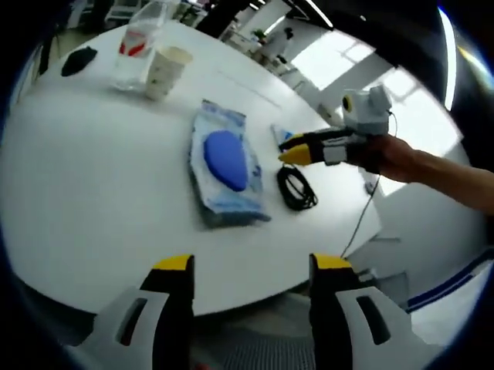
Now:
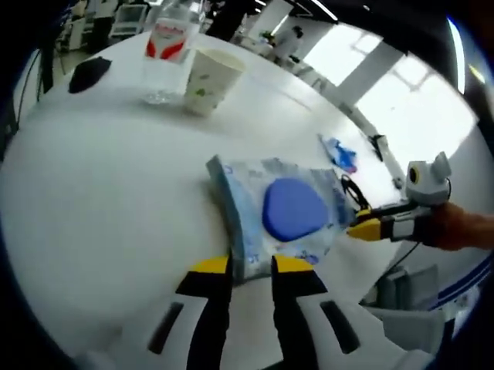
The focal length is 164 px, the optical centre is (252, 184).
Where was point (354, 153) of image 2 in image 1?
hidden
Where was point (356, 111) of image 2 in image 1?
[335, 116]
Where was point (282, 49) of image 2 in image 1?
[269, 49]
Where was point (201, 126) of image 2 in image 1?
[153, 108]
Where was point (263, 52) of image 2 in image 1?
[251, 50]
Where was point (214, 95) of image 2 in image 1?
[165, 84]
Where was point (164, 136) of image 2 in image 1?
[122, 114]
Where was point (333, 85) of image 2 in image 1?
[316, 89]
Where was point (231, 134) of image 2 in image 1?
[175, 116]
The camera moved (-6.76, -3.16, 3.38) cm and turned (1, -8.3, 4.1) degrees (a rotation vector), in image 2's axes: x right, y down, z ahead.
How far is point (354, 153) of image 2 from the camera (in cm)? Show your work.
Match in image 1: hidden, so can't triangulate
Depth ~ 41.1 cm
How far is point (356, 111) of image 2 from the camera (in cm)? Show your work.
Match in image 1: (335, 116)
Lens distortion: too large to triangulate
Depth ~ 234.4 cm
